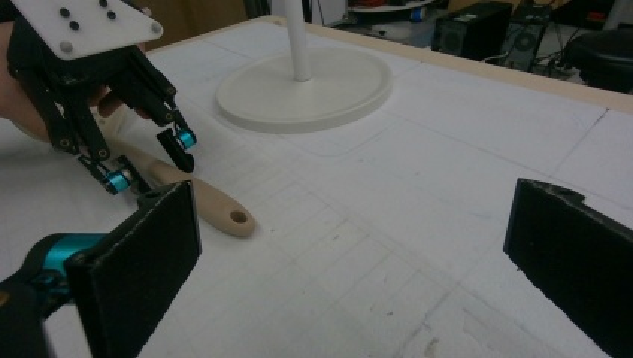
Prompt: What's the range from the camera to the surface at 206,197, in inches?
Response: 9in

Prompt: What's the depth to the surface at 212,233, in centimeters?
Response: 22cm

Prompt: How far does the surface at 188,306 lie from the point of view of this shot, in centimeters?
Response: 18cm

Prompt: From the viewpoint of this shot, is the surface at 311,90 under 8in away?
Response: no

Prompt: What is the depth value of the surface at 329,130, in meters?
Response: 0.31m

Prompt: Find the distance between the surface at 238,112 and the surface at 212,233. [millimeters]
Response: 159mm

